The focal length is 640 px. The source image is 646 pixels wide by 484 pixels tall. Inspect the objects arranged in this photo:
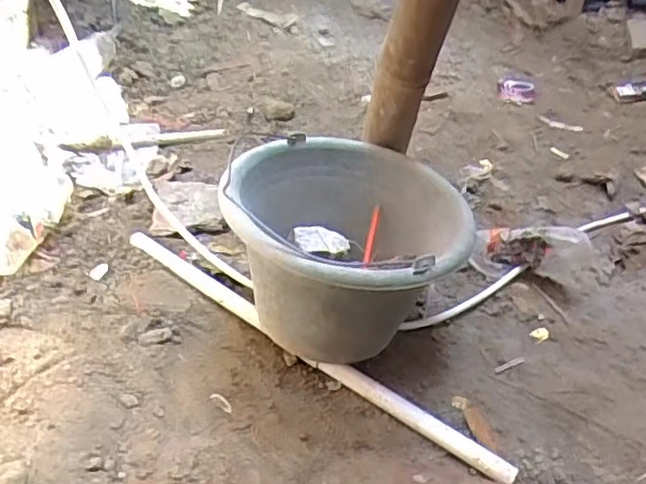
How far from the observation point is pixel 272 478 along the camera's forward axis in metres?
0.59

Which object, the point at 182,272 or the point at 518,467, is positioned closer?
the point at 518,467

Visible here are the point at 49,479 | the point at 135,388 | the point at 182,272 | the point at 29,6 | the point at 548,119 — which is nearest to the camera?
the point at 49,479

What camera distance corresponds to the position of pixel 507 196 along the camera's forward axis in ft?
3.20

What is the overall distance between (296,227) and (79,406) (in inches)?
11.38

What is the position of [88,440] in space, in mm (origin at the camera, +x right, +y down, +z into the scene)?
(-220, 186, 607)

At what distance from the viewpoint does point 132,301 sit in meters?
0.73

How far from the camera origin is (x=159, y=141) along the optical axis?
984 millimetres

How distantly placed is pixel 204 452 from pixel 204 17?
931 mm

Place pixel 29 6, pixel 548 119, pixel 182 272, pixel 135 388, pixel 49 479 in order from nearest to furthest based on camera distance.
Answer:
1. pixel 49 479
2. pixel 135 388
3. pixel 182 272
4. pixel 29 6
5. pixel 548 119

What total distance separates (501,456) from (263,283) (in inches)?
11.11

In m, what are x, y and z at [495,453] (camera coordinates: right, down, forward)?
(0.165, 0.203, 0.609)

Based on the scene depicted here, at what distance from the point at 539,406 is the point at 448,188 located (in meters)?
0.25

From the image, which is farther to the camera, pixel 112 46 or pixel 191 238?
pixel 112 46

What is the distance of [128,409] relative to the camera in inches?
25.14

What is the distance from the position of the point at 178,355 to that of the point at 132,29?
2.407 ft

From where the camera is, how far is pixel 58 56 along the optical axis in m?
1.06

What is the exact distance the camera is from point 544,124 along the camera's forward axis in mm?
1159

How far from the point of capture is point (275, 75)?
45.37 inches

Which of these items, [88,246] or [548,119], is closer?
[88,246]

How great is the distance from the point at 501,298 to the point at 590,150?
1.490 feet

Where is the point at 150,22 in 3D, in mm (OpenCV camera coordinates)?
(-323, -410, 1203)

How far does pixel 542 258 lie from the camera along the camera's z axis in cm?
80.0
